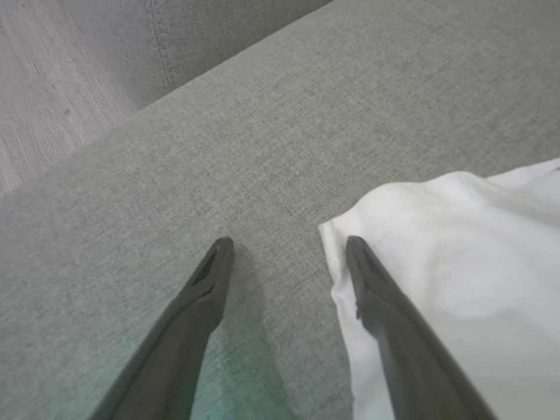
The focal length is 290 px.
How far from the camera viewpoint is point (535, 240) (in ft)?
0.307

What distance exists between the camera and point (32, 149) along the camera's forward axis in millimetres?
534

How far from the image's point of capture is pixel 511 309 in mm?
87

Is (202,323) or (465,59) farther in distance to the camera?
(465,59)

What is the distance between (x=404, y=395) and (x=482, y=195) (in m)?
0.080

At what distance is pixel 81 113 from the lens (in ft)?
1.814

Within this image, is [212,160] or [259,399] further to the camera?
[212,160]

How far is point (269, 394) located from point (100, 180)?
0.369 ft

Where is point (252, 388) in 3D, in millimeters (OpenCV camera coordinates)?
(-9, 60, 92)

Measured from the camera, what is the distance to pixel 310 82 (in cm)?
13.5

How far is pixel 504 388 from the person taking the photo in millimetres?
79

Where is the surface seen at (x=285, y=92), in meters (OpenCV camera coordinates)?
(0.003, -0.055, 0.135)

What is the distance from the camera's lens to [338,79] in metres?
0.134

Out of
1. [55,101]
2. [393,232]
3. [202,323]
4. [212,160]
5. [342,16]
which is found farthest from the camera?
[55,101]

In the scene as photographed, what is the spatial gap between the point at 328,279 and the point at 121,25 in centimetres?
26.0

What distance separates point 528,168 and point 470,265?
0.167ft

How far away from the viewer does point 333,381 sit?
9.1 cm

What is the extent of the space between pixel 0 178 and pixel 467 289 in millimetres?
724

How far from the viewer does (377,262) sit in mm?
88

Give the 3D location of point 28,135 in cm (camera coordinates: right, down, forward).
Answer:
(-47.8, -14.2, 54.1)

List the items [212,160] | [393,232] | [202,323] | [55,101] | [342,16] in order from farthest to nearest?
[55,101] > [342,16] > [212,160] > [393,232] > [202,323]

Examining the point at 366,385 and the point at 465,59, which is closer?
the point at 366,385

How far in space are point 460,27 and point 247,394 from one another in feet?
0.623
